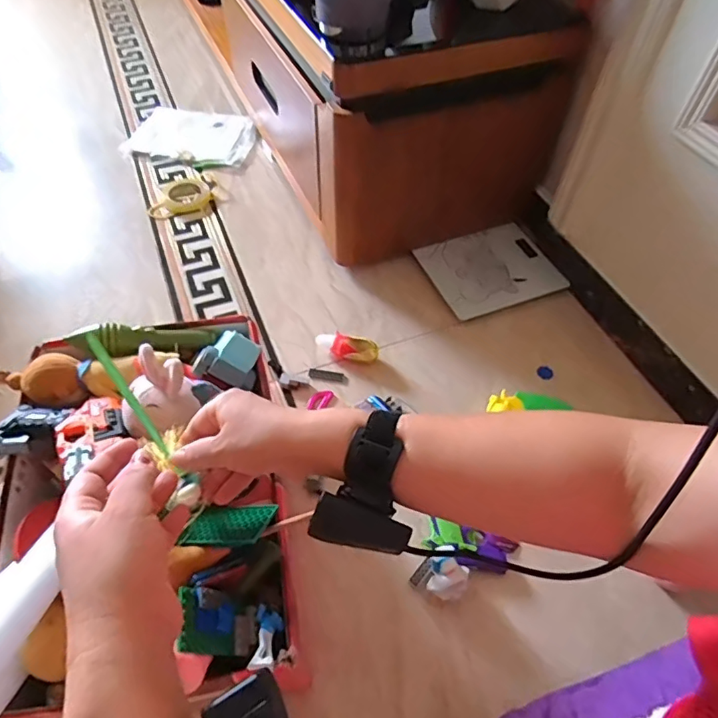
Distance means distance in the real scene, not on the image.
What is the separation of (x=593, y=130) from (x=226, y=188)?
80.2 cm

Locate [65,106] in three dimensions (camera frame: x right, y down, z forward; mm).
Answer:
(-943, -812, 1686)

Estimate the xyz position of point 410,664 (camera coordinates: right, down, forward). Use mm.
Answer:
(66, 391, 670)

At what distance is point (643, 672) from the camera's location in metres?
0.562

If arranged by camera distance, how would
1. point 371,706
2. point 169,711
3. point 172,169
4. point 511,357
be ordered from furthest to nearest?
point 172,169
point 511,357
point 371,706
point 169,711

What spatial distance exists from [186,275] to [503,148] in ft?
2.293

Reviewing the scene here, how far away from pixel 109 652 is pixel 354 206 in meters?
0.872

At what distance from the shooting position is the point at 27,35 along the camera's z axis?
171.8 cm

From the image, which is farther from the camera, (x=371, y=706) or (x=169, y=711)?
(x=371, y=706)

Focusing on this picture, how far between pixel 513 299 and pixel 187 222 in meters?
0.728

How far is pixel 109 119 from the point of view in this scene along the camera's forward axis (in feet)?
4.728

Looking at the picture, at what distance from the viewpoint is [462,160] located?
1.115m

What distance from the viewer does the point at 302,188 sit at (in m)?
1.180

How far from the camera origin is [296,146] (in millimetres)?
1188

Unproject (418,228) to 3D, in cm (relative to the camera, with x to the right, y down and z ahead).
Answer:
(14.5, -32.1, 128.7)

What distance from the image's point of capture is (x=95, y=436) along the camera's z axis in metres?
0.508

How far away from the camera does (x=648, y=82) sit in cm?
79.5

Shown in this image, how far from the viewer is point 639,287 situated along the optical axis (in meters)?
0.929

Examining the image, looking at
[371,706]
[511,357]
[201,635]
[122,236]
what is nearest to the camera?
[201,635]

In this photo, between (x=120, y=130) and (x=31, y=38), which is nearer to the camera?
(x=120, y=130)

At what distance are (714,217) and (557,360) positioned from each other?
1.058 ft

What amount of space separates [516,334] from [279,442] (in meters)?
0.700

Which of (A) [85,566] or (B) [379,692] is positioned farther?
(B) [379,692]
